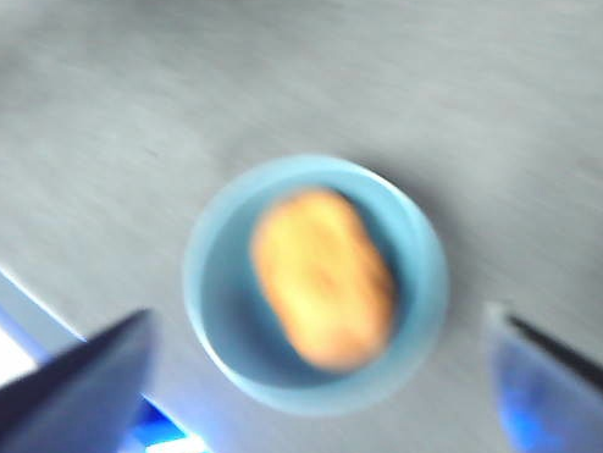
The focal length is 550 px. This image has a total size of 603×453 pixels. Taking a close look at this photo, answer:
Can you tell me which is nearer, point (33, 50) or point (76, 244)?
point (76, 244)

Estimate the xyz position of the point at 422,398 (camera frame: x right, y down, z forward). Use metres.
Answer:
(0.066, 0.094, 0.299)

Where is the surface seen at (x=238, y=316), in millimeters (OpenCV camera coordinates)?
(-33, 47, 290)

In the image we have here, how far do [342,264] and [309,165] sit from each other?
52mm

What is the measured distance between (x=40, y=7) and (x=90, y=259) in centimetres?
18.0

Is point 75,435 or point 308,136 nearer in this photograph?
point 75,435

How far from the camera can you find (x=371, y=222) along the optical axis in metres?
0.296

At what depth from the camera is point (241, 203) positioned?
27.4cm

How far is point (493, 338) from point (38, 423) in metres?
0.084

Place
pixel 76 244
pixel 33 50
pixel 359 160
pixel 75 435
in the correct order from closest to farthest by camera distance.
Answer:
1. pixel 75 435
2. pixel 359 160
3. pixel 76 244
4. pixel 33 50

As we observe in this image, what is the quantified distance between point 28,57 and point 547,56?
1.088 ft

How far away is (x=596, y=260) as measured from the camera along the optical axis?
0.293m

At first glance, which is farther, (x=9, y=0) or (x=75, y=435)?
(x=9, y=0)

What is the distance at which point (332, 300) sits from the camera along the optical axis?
0.259 meters

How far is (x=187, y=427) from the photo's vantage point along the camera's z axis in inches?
12.48

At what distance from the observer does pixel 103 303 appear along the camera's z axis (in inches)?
13.29

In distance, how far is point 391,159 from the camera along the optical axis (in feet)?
1.057

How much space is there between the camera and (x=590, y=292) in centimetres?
29.1

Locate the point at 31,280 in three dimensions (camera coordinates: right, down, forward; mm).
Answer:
(-164, 33, 348)

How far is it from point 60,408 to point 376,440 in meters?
0.254

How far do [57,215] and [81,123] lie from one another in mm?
60

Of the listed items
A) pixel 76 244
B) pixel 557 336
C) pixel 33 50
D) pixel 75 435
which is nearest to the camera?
pixel 75 435

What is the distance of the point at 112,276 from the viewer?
339 millimetres
